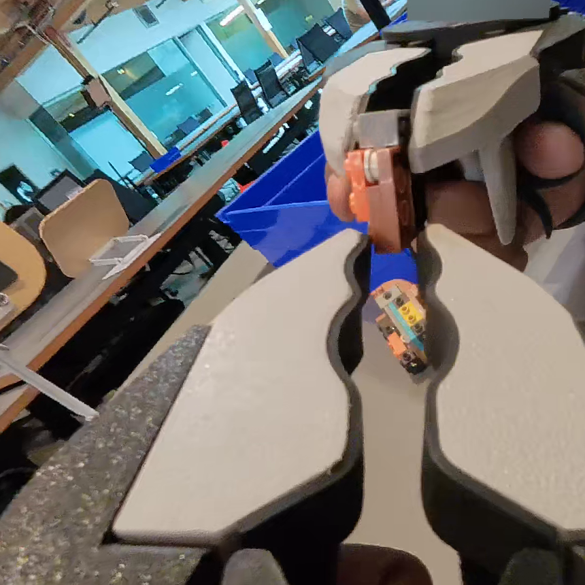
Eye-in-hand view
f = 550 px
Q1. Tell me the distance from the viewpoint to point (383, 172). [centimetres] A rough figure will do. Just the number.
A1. 12

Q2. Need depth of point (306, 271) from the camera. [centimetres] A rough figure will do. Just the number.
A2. 11

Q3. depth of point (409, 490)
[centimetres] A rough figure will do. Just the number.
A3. 27

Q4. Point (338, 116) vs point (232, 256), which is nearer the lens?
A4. point (338, 116)

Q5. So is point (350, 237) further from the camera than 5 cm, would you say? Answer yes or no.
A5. Yes.

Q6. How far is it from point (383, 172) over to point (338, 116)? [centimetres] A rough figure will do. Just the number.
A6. 3

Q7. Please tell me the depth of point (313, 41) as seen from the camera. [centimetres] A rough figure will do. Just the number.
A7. 489

